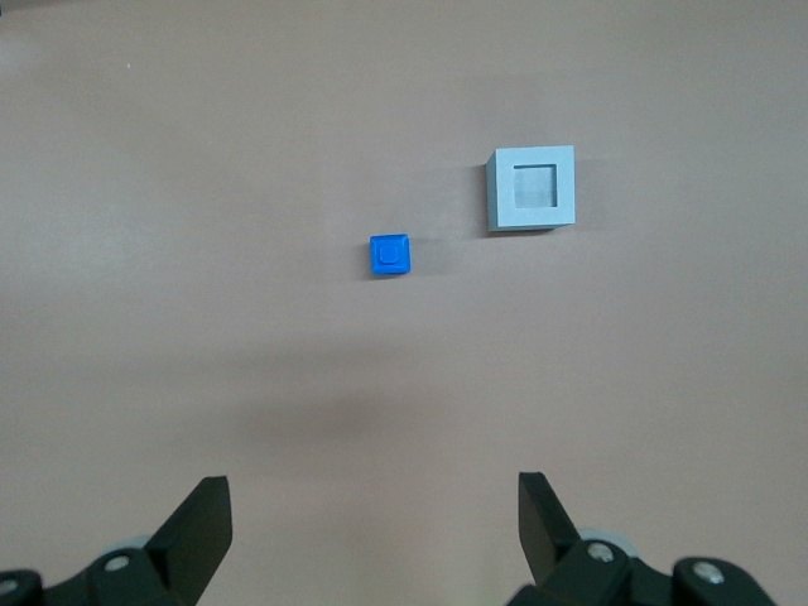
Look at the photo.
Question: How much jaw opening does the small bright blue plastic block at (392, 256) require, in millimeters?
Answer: 47 mm

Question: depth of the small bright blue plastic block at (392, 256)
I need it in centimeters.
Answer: 57.8 cm

